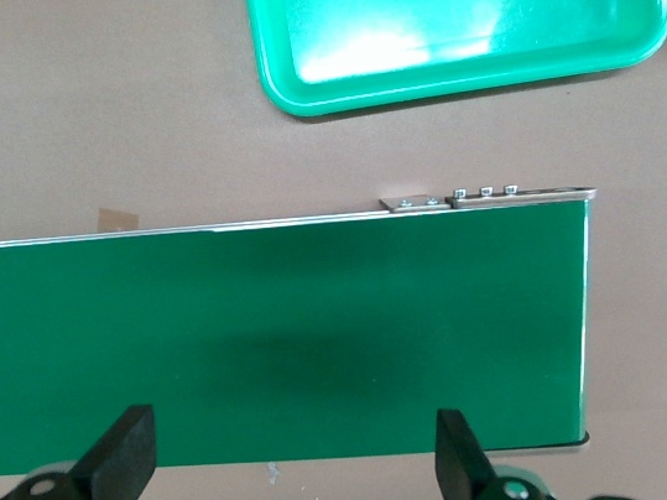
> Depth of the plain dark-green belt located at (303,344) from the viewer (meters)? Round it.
0.28
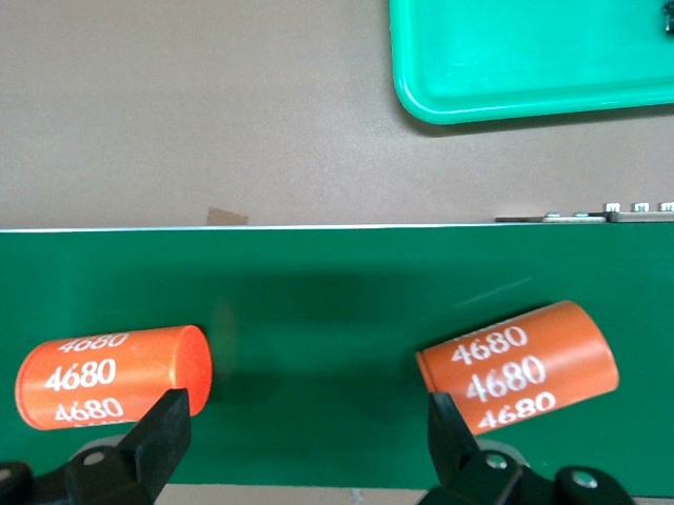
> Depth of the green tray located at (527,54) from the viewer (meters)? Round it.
0.27
